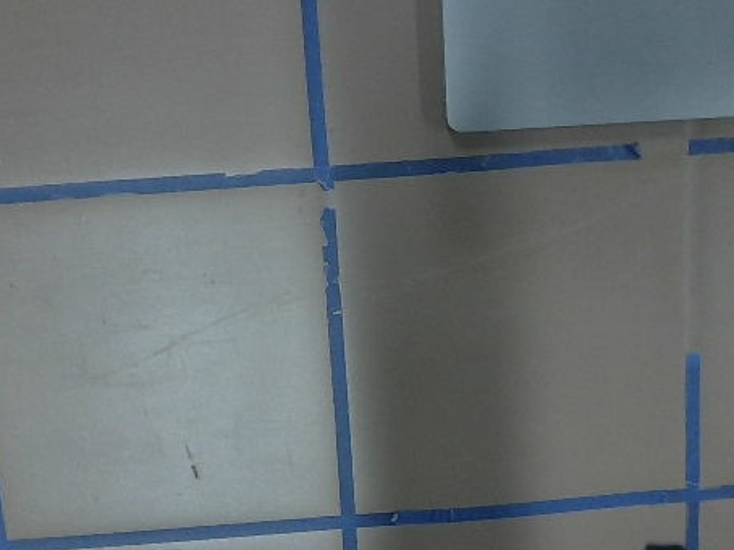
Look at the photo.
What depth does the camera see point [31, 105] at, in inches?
18.6 inches.
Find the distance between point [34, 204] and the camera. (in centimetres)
48.1 centimetres.
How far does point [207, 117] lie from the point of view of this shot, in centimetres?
47.9 centimetres.
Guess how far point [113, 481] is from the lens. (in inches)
20.0 inches.
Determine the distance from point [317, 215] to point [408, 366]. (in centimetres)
11.8 centimetres.
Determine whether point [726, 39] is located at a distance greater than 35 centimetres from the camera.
Yes.
